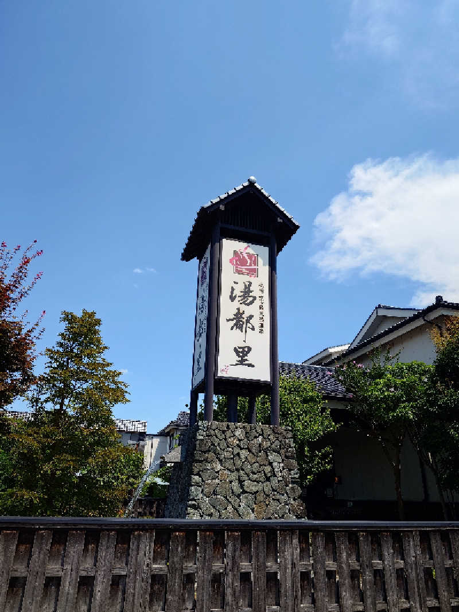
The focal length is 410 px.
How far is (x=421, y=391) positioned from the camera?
572 inches

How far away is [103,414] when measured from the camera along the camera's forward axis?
1384 centimetres

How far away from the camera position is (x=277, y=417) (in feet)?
38.2

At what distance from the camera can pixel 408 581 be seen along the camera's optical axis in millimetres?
3703

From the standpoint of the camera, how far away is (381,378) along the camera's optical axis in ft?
52.4

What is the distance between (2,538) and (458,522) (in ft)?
13.5

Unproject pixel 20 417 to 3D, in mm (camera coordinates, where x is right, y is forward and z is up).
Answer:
(-7006, 13688, -3749)

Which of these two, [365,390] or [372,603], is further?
[365,390]

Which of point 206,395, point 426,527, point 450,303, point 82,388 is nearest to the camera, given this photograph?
point 426,527

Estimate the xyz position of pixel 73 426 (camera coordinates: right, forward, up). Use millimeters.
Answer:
(-5179, 13547, -3996)

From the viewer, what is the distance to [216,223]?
12.8 m

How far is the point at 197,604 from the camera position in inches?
121

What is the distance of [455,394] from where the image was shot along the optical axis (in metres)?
11.9

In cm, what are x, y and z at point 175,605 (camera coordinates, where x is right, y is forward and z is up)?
(-40, 302, -222)

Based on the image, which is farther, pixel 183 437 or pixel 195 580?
pixel 183 437

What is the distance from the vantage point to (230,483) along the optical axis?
33.4ft

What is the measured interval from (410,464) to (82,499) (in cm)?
1414

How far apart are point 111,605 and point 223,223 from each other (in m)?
11.1

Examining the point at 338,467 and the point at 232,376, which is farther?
the point at 338,467

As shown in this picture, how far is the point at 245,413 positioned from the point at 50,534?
1351cm

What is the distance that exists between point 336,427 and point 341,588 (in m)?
13.2

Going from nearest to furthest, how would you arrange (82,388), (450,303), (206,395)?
(206,395)
(82,388)
(450,303)

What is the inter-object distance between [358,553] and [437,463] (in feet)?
40.3
